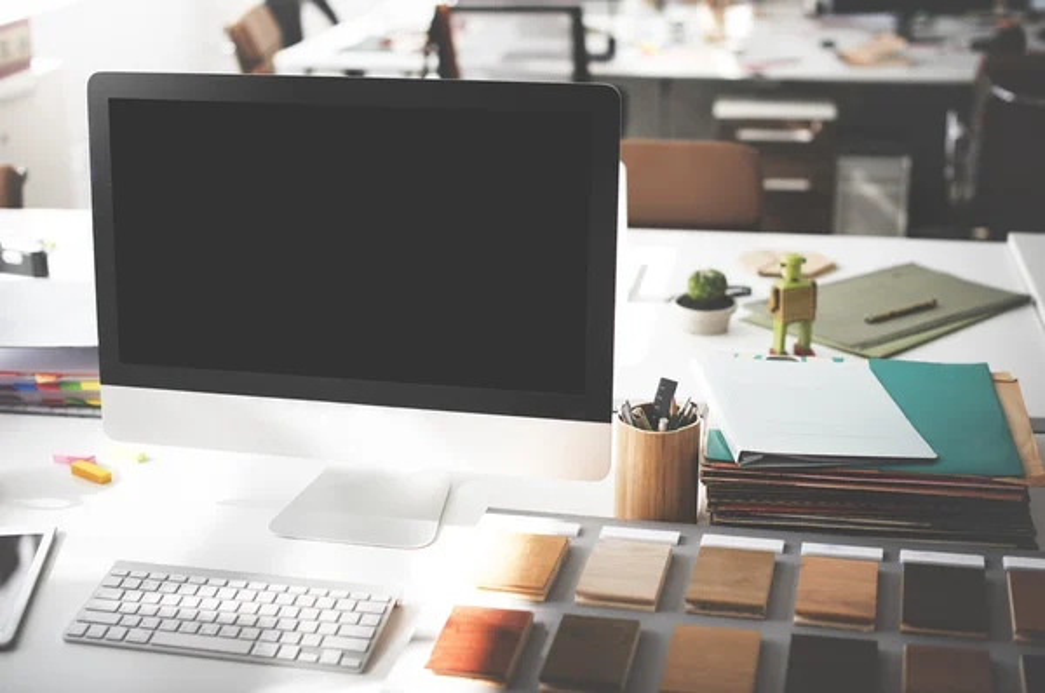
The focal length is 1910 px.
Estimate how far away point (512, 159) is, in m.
1.756
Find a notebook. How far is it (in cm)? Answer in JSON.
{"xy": [809, 413], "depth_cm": 189.4}
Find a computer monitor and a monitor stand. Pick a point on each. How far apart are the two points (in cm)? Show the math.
Computer monitor: at (361, 282), depth: about 181.7 cm
Monitor stand: at (368, 509), depth: about 192.3 cm
Difference in the image plane: about 22.4 cm
Depth difference = 192.3 - 181.7 = 10.6 cm
Total distance = sqrt(difference in the image plane^2 + depth difference^2) = sqrt(22.4^2 + 10.6^2) = 24.8 cm
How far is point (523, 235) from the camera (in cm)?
176.9
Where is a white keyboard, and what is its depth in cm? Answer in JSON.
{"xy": [235, 617], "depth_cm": 172.6}
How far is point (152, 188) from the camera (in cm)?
184.8
